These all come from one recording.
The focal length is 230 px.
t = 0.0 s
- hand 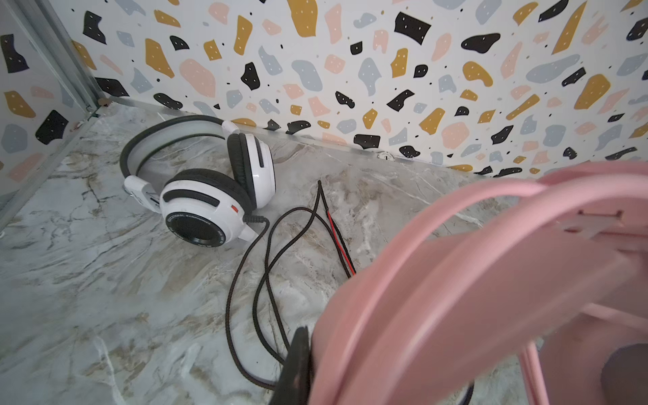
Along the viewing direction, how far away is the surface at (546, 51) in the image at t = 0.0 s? about 345 mm
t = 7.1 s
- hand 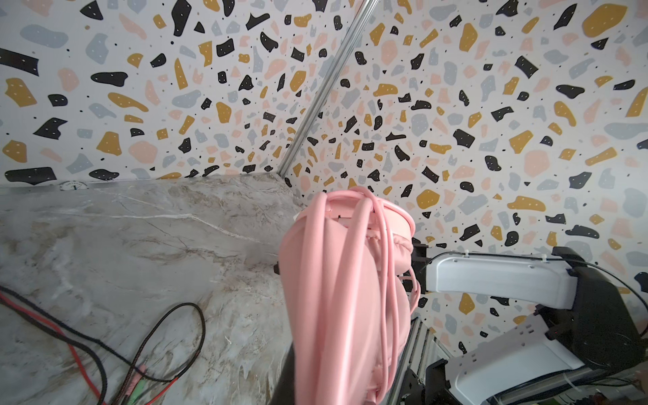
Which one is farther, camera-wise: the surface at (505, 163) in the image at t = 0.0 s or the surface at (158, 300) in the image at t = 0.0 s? the surface at (505, 163) in the image at t = 0.0 s
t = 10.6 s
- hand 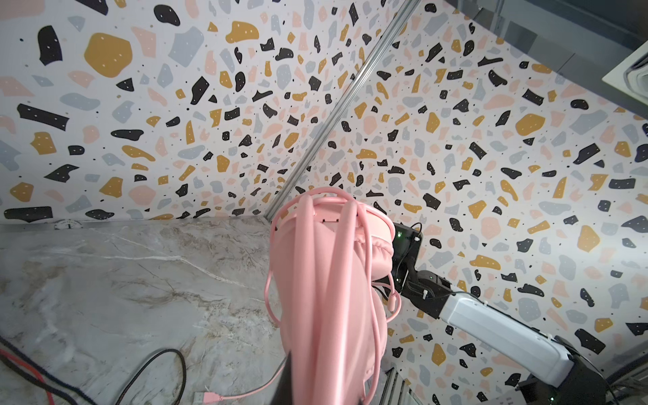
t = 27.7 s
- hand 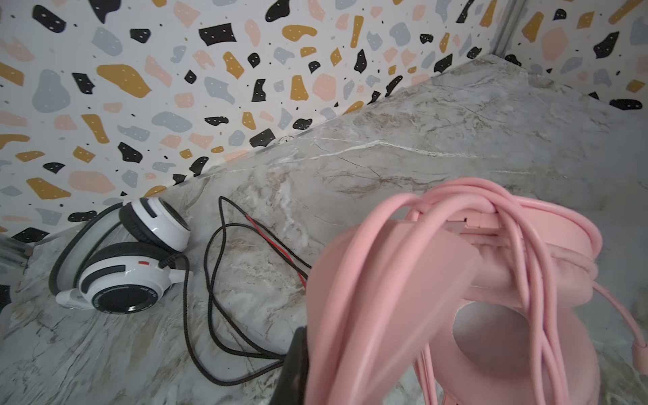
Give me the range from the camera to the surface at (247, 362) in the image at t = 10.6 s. about 491 mm
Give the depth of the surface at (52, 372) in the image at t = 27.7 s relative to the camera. about 310 mm
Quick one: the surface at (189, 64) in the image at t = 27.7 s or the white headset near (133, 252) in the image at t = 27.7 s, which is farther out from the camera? the surface at (189, 64) in the image at t = 27.7 s
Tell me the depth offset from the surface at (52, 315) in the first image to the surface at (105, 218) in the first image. about 60 mm
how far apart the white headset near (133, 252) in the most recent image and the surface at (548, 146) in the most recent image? about 670 mm
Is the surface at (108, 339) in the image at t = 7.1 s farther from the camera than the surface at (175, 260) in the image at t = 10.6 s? no
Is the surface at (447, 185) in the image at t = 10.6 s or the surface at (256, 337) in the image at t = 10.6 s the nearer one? the surface at (256, 337) in the image at t = 10.6 s
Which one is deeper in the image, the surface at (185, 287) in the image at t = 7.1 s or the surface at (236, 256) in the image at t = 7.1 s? the surface at (236, 256) in the image at t = 7.1 s
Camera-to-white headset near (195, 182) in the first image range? about 244 mm
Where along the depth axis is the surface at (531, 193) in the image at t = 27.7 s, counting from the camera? about 355 mm
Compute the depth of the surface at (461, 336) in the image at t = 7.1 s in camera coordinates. about 719 mm
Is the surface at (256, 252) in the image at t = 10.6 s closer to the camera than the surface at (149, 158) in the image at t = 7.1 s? no
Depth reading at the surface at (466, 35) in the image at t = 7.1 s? about 608 mm
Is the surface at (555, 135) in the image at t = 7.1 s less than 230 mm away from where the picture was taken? no
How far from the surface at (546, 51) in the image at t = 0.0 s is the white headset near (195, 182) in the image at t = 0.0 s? about 527 mm
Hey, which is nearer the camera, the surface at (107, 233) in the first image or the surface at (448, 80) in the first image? the surface at (107, 233) in the first image
